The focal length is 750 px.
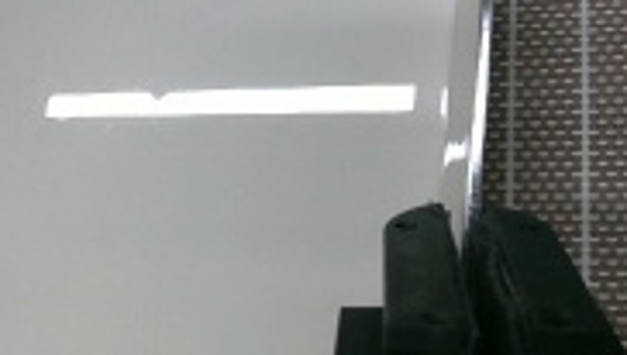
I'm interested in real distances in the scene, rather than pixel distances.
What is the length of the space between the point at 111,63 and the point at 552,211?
94 mm

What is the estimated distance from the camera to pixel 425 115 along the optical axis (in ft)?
0.443

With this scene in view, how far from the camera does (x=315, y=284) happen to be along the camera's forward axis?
13.0 centimetres

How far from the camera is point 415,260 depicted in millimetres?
84

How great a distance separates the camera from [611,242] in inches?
4.66

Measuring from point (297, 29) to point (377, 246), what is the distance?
5.1 centimetres

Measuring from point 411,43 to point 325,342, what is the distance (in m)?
0.059

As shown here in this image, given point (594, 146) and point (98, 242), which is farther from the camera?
point (98, 242)

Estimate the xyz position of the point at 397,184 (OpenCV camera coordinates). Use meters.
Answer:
(0.015, 0.001, 0.127)

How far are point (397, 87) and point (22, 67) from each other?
3.24 inches

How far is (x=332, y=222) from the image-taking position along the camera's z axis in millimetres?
134

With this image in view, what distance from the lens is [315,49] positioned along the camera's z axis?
0.147 metres

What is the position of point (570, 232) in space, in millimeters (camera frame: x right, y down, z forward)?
(43, 9, 121)

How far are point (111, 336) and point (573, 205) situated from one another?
0.086 m

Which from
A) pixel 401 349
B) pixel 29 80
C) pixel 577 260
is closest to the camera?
pixel 401 349

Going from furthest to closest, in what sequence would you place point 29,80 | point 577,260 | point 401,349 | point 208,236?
point 29,80 → point 208,236 → point 577,260 → point 401,349

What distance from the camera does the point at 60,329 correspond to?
139mm

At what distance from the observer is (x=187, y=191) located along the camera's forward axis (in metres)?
0.145

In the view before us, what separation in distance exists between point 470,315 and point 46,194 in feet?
0.355

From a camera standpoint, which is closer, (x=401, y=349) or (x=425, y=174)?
(x=401, y=349)

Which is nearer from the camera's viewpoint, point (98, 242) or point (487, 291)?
point (487, 291)

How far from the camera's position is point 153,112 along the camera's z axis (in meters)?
0.153

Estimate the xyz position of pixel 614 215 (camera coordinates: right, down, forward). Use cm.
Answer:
(5.0, 0.6, 12.0)
